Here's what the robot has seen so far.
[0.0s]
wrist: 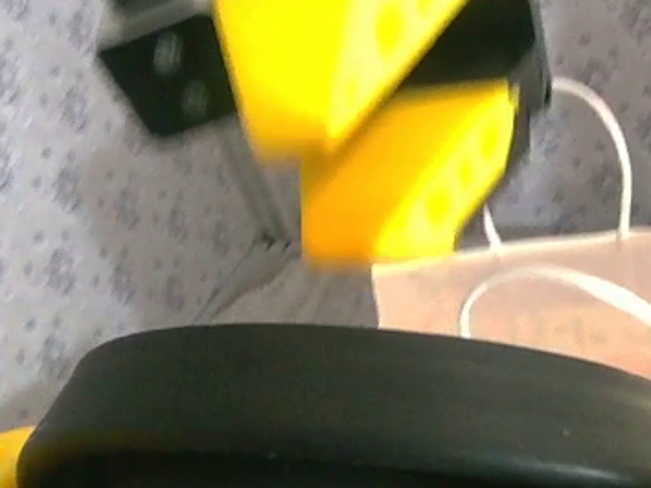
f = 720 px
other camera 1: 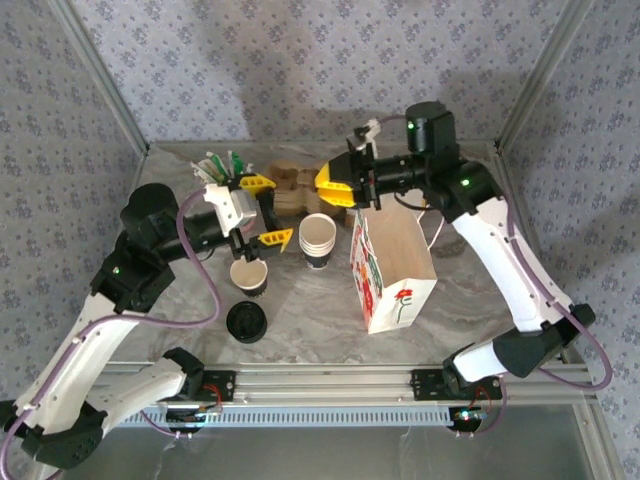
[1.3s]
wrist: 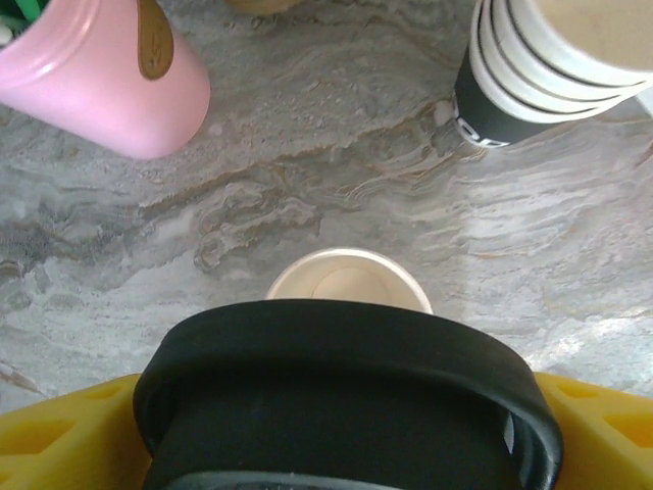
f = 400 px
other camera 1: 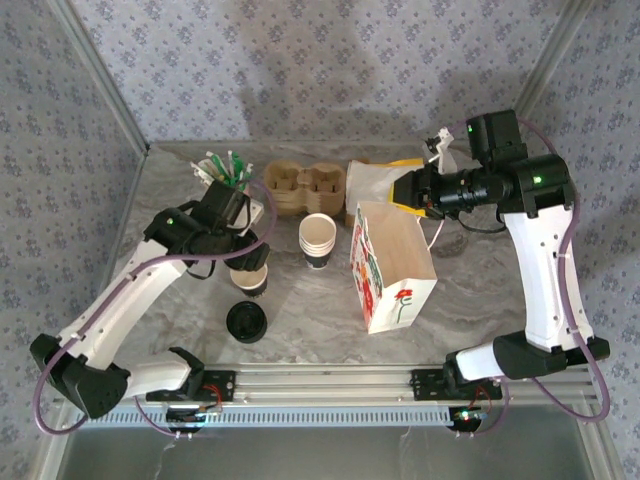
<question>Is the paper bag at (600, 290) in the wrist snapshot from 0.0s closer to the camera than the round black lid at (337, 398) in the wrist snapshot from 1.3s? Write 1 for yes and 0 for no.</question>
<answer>0</answer>
